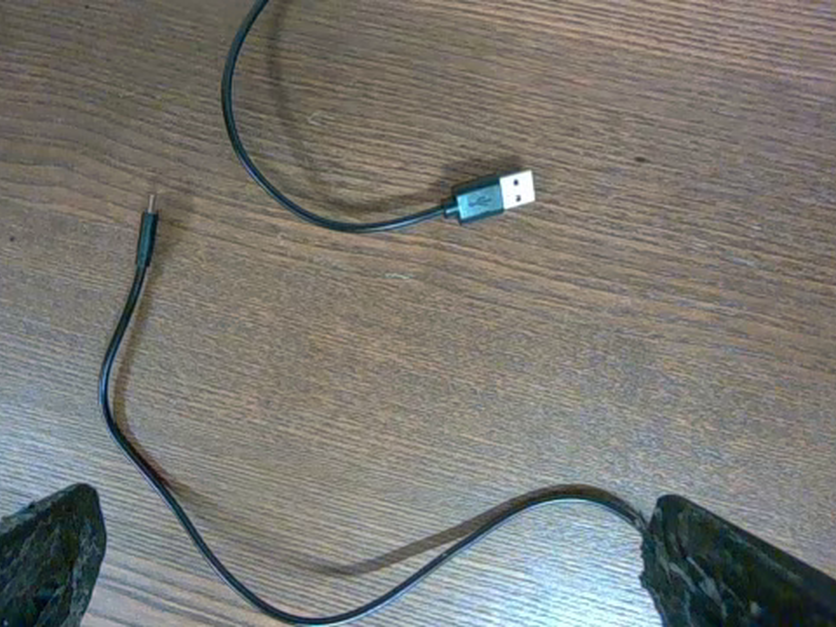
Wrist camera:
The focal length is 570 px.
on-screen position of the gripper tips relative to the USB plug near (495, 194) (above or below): below
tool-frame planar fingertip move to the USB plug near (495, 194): right: 4.1 centimeters, up: 2.5 centimeters
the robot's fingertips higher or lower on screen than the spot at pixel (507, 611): higher
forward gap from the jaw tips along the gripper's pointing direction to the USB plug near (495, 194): 13.5 centimeters
